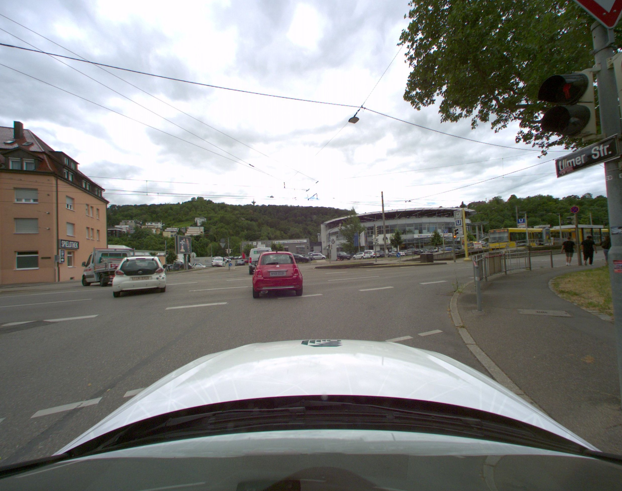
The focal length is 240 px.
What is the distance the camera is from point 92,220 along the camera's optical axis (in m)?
36.0

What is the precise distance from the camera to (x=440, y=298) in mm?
7338

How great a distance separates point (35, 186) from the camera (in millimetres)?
27067

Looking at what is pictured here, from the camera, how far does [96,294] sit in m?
10.2

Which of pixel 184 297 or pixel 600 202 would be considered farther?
pixel 184 297

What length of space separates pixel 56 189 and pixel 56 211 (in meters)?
2.37

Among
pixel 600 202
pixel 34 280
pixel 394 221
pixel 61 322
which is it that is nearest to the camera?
pixel 600 202

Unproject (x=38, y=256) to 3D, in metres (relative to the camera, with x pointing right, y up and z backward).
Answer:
(-28.77, -1.20, -26.76)

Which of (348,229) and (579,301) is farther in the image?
(348,229)

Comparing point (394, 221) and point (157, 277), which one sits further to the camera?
point (394, 221)

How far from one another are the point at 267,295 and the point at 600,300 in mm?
8218

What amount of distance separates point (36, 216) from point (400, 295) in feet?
124

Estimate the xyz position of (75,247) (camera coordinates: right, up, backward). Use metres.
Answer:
(-29.15, -0.30, -31.27)

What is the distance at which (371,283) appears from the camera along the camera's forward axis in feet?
34.4

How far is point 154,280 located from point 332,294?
6.50 metres

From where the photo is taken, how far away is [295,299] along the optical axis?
24.2 ft

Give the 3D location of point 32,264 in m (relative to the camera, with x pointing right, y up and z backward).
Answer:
(-29.57, -1.96, -26.87)

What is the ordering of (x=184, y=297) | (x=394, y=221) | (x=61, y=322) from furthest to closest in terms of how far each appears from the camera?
(x=394, y=221)
(x=184, y=297)
(x=61, y=322)

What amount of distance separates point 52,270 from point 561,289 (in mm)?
40471

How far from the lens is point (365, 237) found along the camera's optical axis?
67.6 m

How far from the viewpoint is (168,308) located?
675 centimetres

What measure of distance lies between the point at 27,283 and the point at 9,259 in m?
2.81

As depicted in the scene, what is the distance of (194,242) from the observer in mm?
79375
